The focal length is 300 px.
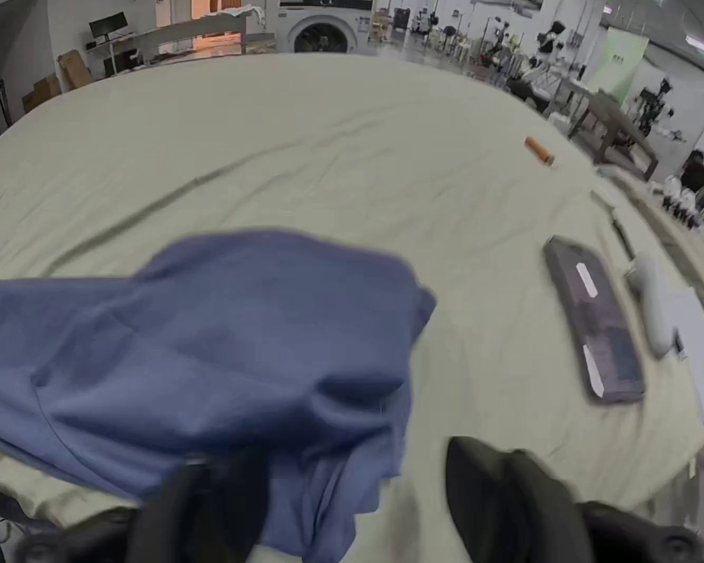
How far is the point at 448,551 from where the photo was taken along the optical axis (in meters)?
0.108

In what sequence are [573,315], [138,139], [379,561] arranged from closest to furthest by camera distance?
1. [379,561]
2. [573,315]
3. [138,139]

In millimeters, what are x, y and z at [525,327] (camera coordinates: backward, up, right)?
(-203, -33, 133)

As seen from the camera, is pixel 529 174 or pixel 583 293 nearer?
pixel 583 293

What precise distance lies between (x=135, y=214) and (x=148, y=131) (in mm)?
229

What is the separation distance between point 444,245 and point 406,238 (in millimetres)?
33

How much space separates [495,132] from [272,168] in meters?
0.428

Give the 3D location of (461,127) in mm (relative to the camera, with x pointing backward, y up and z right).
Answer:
(-451, 268, 183)

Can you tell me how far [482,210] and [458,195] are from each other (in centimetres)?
3.0

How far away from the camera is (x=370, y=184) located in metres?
0.289

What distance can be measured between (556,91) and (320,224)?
5868 millimetres

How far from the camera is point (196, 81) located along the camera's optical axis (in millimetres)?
541

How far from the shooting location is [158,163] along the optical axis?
292 millimetres

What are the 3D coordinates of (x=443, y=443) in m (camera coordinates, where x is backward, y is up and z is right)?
(-0.147, -0.091, 0.052)

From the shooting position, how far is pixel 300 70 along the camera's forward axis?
23.86 inches

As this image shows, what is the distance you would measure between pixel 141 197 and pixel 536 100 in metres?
5.168

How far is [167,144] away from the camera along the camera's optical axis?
32.3cm

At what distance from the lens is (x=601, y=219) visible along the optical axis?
13.89 inches

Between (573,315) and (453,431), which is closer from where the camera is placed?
(453,431)

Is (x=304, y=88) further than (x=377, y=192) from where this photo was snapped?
Yes

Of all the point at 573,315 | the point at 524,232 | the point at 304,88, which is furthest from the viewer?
the point at 304,88

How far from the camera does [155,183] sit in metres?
0.267

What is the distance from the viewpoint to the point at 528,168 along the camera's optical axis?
1.311ft
